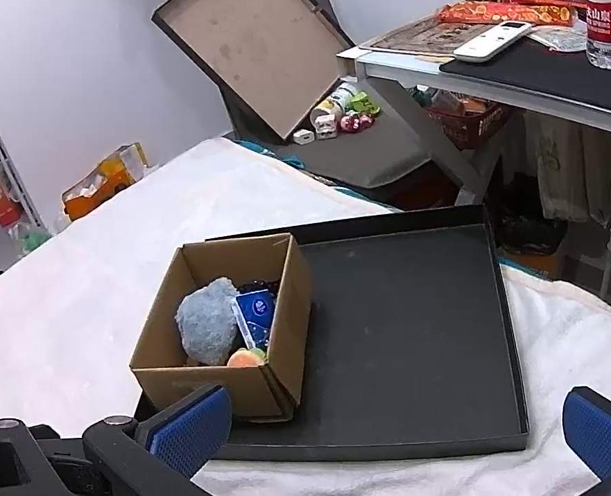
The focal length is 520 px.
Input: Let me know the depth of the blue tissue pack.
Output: From the viewpoint of this photo, the blue tissue pack is 22.3 in away.
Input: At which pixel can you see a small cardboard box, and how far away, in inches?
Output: (270,394), 18.9 in
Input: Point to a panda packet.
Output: No panda packet in view, so I can't say.
